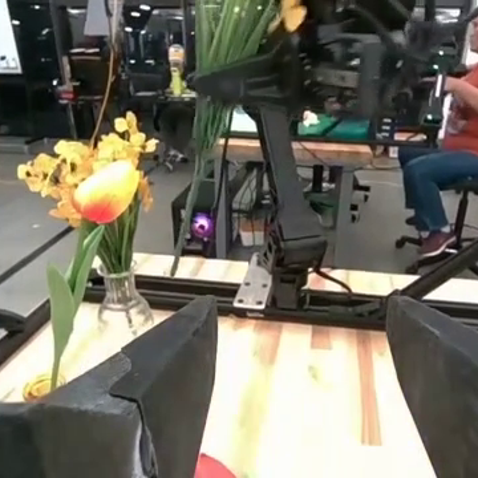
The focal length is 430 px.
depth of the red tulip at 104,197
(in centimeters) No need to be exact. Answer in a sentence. The red tulip at 104,197 has a depth from the camera of 28 cm.
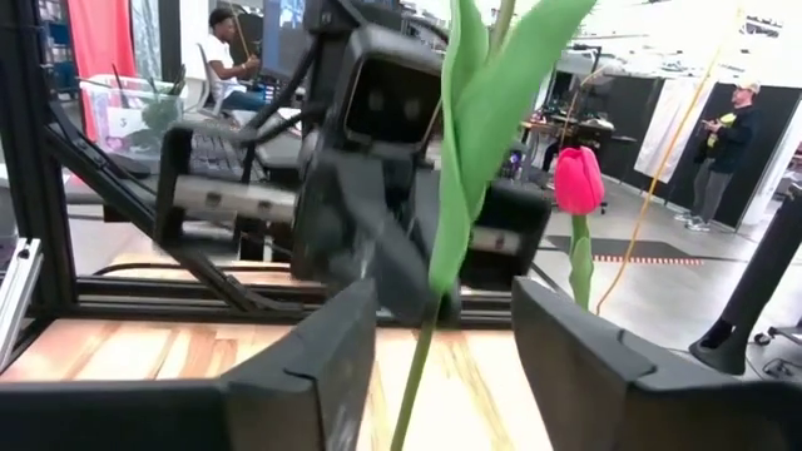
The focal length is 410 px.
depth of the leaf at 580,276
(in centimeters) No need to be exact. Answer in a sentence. The leaf at 580,276 has a depth from the camera of 31 cm.
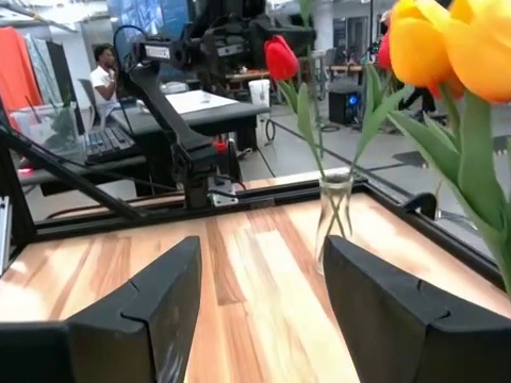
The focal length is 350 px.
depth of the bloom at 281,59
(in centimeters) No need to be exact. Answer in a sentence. The bloom at 281,59 has a depth from the camera of 40 cm.
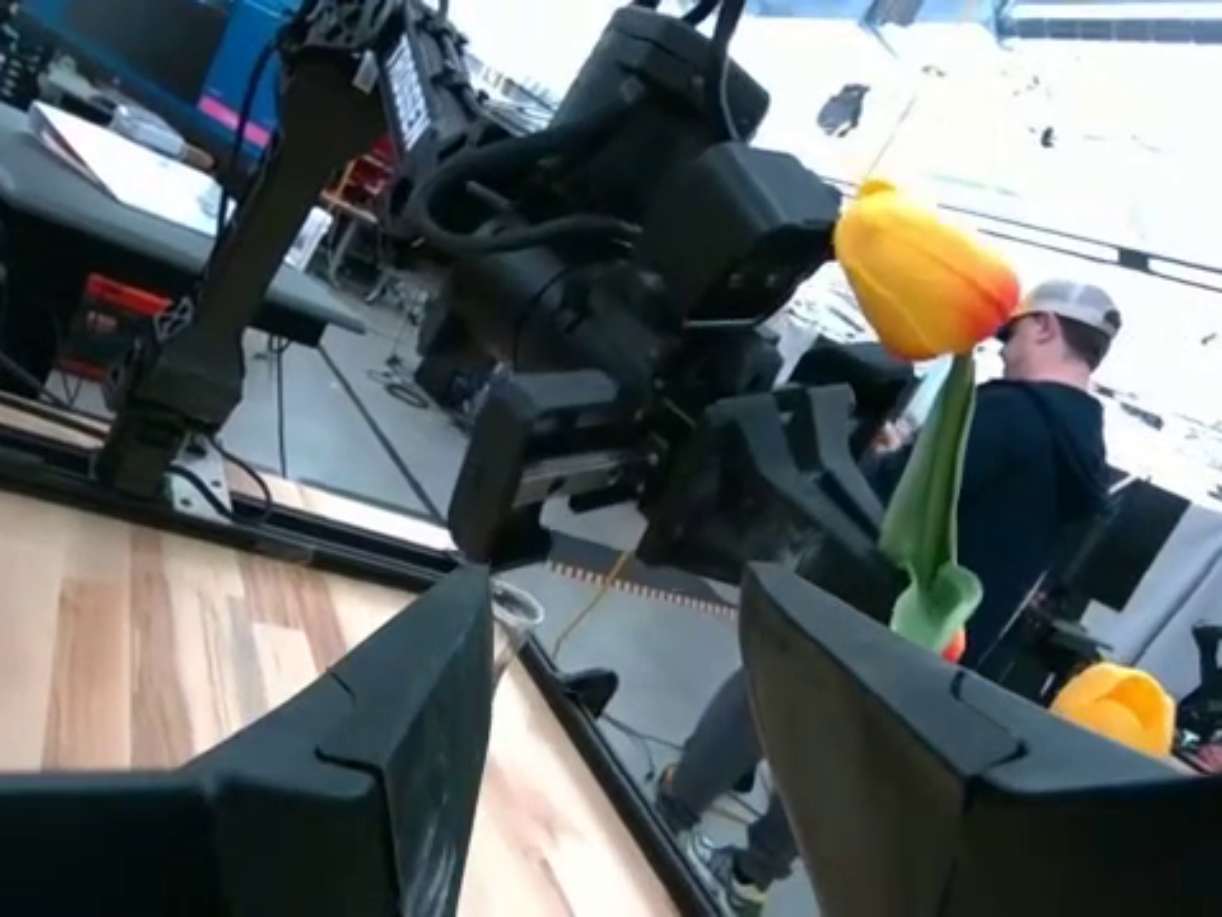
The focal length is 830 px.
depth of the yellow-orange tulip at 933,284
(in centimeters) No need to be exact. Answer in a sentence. The yellow-orange tulip at 933,284 has a depth from the camera of 20 cm.
